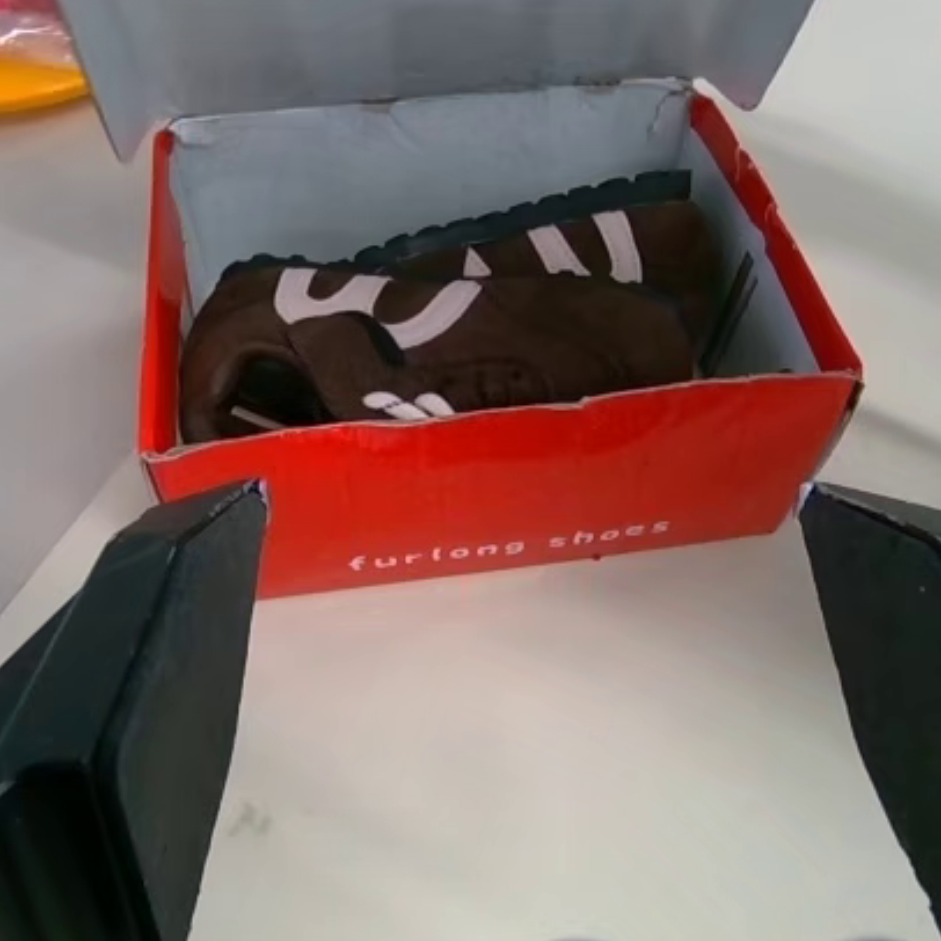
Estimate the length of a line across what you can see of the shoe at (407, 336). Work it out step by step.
Actual size ≈ 15.6 cm
Opposite edges: (184, 358), (678, 311)
Apparent size = sqrt((678 - 184)^2 + (358 - 311)^2) = 496 px
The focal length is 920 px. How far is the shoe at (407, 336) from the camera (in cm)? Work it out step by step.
Depth = focal length * actual size / apparent size = 920 * 15.6 / 496 = 28.9 cm
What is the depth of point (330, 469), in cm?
24.7
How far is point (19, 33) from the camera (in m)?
0.468
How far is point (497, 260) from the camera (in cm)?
30.9
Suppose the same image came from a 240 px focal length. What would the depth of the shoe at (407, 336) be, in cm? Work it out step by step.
Depth = focal length * actual size / apparent size = 240 * 15.6 / 496 = 7.5 cm
